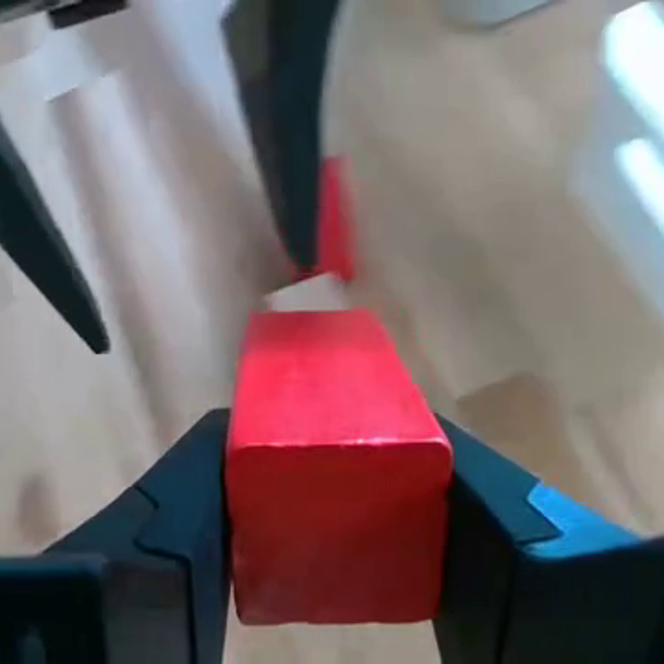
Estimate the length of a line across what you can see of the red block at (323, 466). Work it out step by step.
Physical size ~ 3.0 cm
Opposite edges: (225, 468), (450, 465)
Size in pixels = sqrt((450 - 225)**2 + (468 - 465)**2) = 225 px
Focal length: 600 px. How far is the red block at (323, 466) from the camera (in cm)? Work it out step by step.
Depth = focal length * physical size / size in pixels = 600 * 3.0 / 225 = 8.0 cm
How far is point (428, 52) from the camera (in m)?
0.32
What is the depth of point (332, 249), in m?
0.28
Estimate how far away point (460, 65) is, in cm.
31.5
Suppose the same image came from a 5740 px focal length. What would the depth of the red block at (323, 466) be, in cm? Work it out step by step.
Depth = focal length * physical size / size in pixels = 5740 * 3.0 / 225 = 76.5 cm
